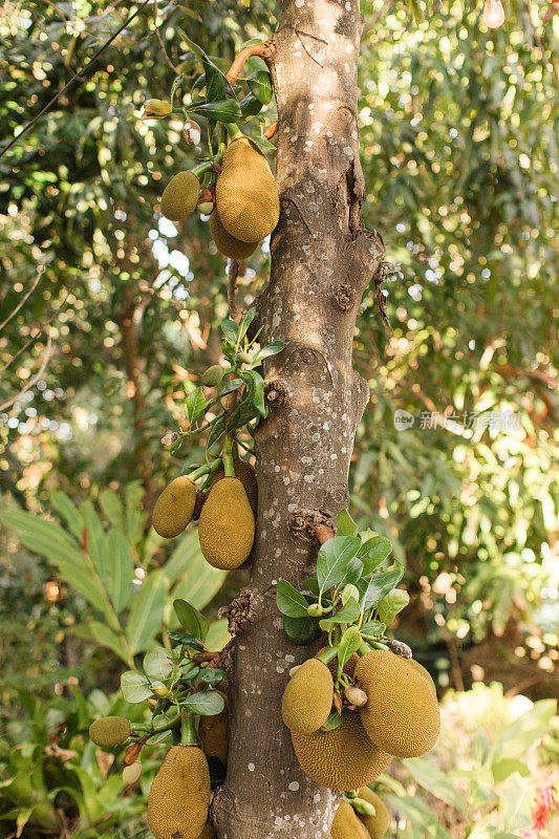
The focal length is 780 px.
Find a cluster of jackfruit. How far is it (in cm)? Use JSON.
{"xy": [362, 726], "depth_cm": 172.1}
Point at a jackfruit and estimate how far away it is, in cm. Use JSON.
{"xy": [398, 705], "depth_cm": 159.7}
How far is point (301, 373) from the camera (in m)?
2.02
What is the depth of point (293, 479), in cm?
196.5
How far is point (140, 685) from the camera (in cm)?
203.3
